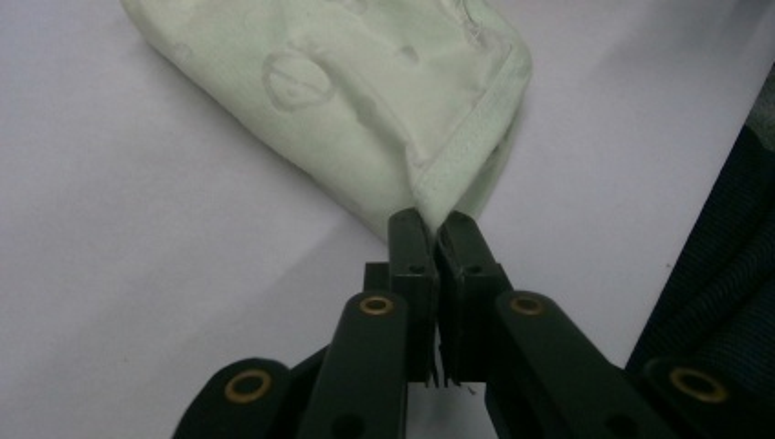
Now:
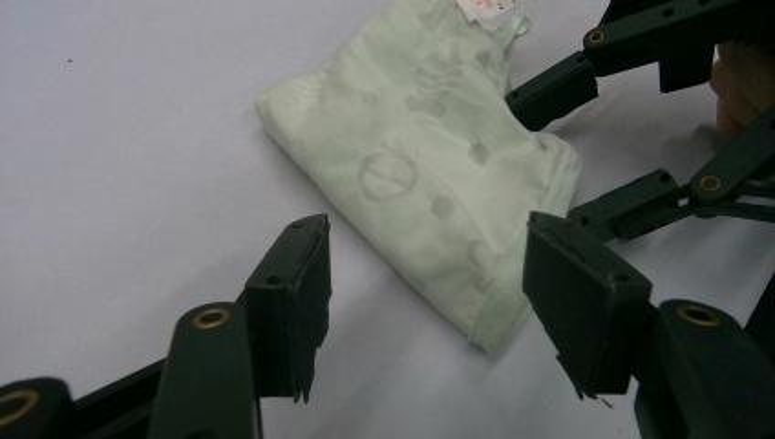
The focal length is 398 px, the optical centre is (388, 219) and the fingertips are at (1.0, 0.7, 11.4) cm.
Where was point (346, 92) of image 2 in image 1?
out of view
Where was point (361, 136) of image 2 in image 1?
[261, 32]
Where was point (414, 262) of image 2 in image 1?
[341, 177]
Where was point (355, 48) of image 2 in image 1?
out of view
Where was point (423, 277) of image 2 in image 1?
[353, 193]
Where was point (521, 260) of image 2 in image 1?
[448, 165]
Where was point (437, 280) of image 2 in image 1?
[368, 195]
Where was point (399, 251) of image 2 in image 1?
[324, 167]
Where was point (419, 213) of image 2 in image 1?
[342, 122]
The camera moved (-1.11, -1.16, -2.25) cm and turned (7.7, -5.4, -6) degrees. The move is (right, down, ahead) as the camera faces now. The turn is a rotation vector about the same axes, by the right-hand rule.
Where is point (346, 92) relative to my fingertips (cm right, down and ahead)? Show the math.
In image 1: out of view, so can't triangulate
Depth ≈ 15.6 cm
Right of the camera = (x − centre x) × depth / focal length = (346 − 388) × 15.6 / 398 = -1.6 cm
Down from the camera = (y − centre y) × depth / focal length = (92 − 219) × 15.6 / 398 = -5.0 cm
From the fingertips = (right, down, depth) − fingertips = (-1.6, -5.0, 15.6) − (1.0, 0.7, 11.4) = (-2.6, -5.7, 4.2) cm
Between the fingers? no
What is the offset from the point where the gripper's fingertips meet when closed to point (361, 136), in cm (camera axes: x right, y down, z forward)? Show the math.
In image 1: (261, 32)
Lens distortion: small
With the camera's turn undone = (261, 32) rotated by (-7.7, 5.4, 6) degrees = (323, 88)
Disparity in y = 88 − 136 = -48 px
Pixels from centre = 88 − 219 = -131 px
Depth = (focal length × move down − pixels from centre × move ahead) / disparity = (398 × (-1.16) − (-131) × (-2.25)) / (-48) = (-461.68 − 294.75) / (-48) = -756.43 / (-48) = 15.8 cm
Right of the camera = (x − centre x) × depth / focal length = (361 − 388) × 15.8 / 398 = -1.1 cm
Down from the camera = (y − centre y) × depth / focal length = (136 − 219) × 15.8 / 398 = -3.3 cm
From the fingertips = (right, down, depth) − fingertips = (-1.1, -3.3, 15.8) − (1.0, 0.7, 11.4) = (-2.1, -4.0, 4.4) cm
Between the fingers? no
